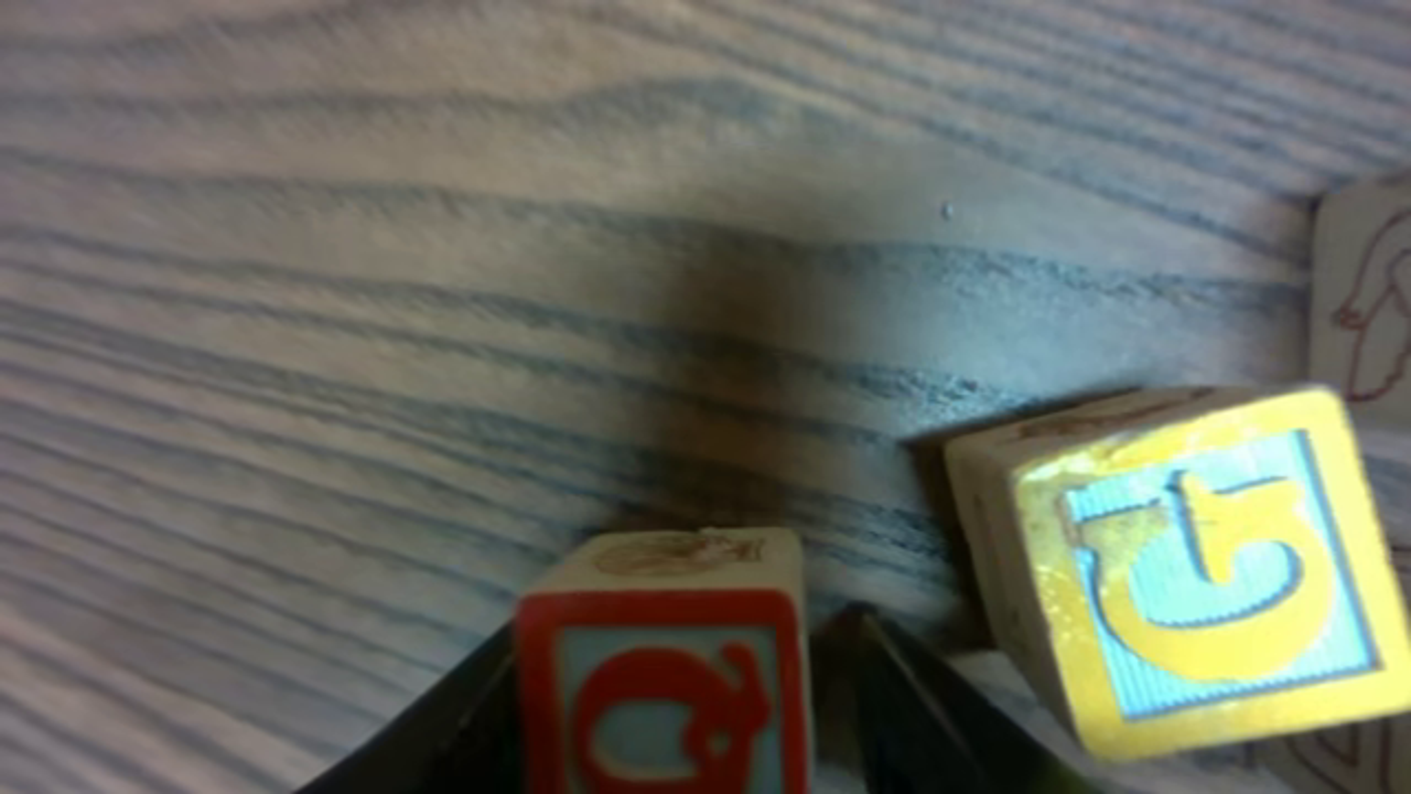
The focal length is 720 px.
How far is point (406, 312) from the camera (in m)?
0.11
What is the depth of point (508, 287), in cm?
10.4
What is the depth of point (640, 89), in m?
0.10
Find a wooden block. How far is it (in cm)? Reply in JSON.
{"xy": [658, 625], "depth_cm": 7.1}
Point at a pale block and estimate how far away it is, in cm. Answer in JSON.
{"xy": [1359, 327], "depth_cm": 8.2}
